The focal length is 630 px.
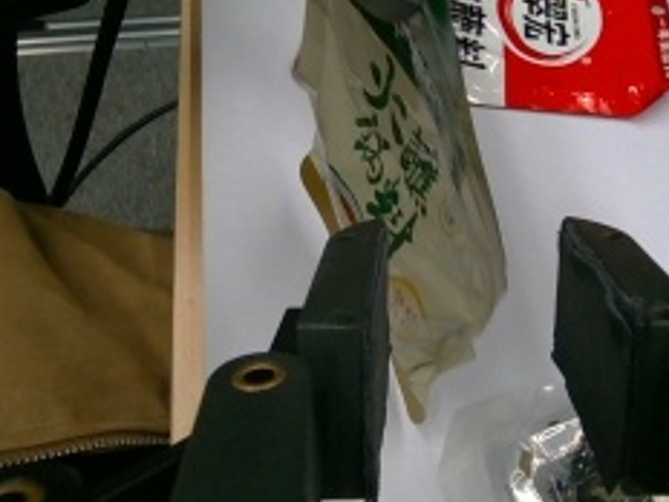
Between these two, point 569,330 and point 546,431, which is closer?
point 569,330

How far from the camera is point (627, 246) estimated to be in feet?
0.276

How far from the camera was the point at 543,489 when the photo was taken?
0.746 ft

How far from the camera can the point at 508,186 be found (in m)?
0.306

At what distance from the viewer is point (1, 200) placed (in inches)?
12.22

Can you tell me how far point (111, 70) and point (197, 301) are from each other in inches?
43.58

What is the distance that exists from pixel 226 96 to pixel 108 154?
907mm

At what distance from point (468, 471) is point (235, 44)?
0.259m

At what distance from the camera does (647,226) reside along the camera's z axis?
0.953 ft

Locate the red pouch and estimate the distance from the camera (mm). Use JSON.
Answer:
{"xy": [566, 15], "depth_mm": 361}

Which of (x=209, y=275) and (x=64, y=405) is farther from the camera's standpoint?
(x=209, y=275)

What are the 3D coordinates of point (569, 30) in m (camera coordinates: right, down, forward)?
(0.141, -0.133, 0.356)

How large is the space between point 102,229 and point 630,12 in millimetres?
341

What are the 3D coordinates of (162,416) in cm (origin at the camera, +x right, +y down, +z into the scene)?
(-7.2, 7.1, 28.4)

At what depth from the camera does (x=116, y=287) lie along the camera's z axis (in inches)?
12.71

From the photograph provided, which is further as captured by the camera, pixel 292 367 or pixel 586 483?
pixel 586 483

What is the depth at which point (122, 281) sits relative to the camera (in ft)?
1.070

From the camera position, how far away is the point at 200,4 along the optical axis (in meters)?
0.387
